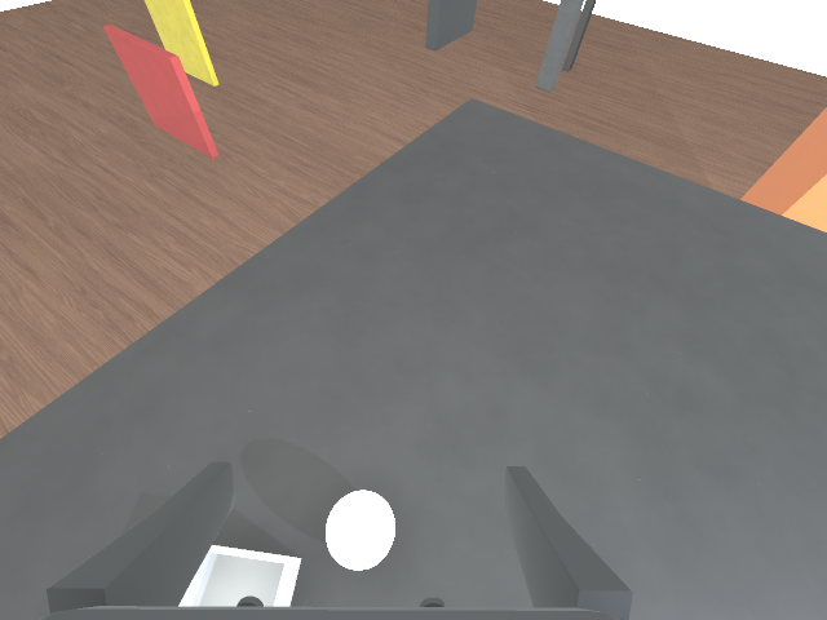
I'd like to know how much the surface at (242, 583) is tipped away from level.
0°
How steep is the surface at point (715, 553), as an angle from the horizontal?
0°
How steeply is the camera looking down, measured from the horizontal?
55°
